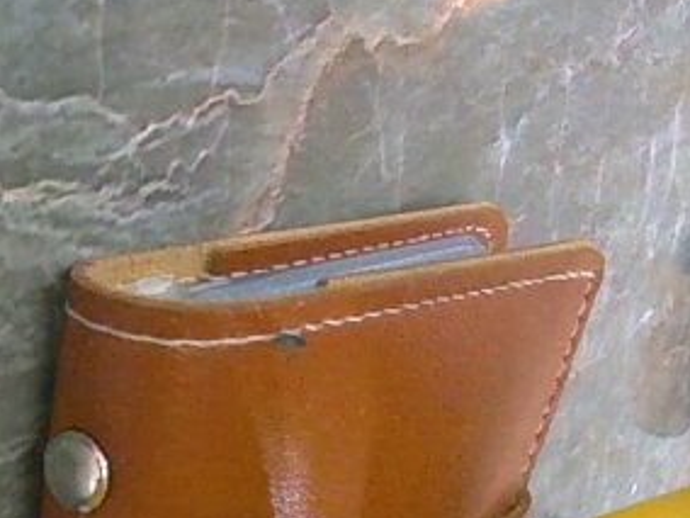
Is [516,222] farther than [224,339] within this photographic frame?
Yes

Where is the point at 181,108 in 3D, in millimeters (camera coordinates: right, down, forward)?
(-14, -13, 82)

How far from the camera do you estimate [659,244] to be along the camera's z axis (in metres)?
0.21

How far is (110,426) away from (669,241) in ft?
0.57

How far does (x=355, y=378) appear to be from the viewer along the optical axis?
89 mm

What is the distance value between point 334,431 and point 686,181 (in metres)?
0.15

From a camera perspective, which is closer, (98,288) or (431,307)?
(98,288)

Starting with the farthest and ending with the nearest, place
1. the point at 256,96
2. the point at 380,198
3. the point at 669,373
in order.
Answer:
the point at 669,373 > the point at 380,198 > the point at 256,96

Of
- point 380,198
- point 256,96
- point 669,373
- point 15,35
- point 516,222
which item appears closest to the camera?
point 15,35

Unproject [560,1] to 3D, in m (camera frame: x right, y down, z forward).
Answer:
(0.031, -0.037, 0.141)

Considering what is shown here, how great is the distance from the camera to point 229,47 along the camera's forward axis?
8.6 centimetres

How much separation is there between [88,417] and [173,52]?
31 millimetres

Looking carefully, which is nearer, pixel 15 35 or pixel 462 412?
pixel 15 35

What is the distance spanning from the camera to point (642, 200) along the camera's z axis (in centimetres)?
19.7

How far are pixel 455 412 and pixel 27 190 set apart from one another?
0.181 feet

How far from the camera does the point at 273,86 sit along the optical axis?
92 millimetres

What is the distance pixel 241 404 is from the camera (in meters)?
0.08

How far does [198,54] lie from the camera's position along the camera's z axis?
0.08 meters

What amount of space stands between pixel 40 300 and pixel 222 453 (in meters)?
0.02

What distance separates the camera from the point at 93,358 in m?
0.07

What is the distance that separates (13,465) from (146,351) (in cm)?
1.7

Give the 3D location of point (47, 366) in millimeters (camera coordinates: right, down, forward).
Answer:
(-25, 9, 77)

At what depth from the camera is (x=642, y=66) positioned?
176 millimetres
